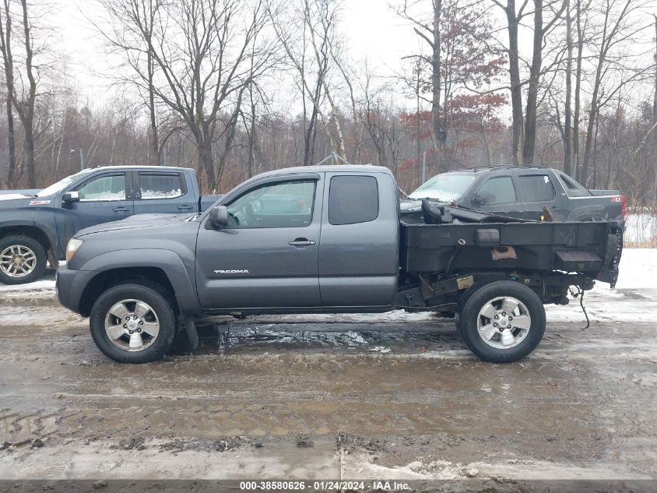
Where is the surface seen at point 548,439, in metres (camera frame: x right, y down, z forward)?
(1.56, 1.37, 3.69)

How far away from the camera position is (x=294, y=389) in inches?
179

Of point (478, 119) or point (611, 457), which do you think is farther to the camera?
point (478, 119)

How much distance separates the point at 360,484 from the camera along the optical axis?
3.14 m

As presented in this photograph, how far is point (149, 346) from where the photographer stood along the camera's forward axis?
511 cm

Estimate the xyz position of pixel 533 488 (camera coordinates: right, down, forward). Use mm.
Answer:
(1223, 1443, 3108)

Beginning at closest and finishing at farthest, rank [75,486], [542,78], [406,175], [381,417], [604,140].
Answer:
[75,486] → [381,417] → [542,78] → [406,175] → [604,140]

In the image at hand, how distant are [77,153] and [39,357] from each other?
108 ft

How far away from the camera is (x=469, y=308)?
202 inches

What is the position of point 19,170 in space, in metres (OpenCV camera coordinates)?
(-15.66, -3.82, 26.42)

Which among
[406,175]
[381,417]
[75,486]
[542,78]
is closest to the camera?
[75,486]

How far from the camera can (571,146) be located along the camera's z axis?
32.7m

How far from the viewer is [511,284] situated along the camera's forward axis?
517cm

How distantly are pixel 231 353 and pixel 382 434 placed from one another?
224 centimetres

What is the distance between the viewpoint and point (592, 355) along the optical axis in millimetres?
5408

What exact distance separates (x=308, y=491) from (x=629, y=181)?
2645cm

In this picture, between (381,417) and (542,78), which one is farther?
(542,78)

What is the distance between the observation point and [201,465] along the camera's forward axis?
3344mm

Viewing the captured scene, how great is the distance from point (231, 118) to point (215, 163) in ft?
10.7

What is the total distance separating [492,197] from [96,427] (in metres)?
7.34

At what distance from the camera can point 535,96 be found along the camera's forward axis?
1609cm

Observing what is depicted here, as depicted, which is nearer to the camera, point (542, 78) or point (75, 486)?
point (75, 486)

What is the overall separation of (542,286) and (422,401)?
2.08 metres
